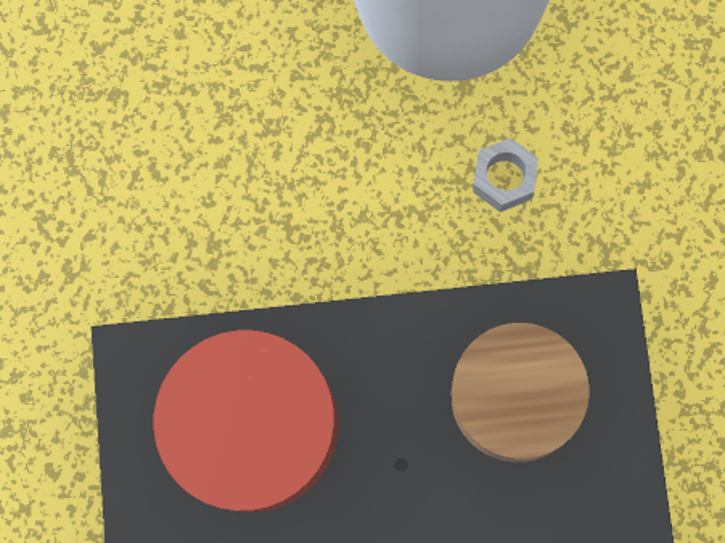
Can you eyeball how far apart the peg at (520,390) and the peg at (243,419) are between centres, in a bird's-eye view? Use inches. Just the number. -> 3.1
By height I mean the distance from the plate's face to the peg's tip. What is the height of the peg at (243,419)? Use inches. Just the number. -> 0.8
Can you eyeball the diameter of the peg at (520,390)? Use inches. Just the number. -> 1.5
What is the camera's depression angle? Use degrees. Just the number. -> 78
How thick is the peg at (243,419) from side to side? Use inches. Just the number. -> 2.0
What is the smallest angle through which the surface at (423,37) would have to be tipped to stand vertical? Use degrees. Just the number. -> 3
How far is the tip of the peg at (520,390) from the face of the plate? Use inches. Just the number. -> 0.7
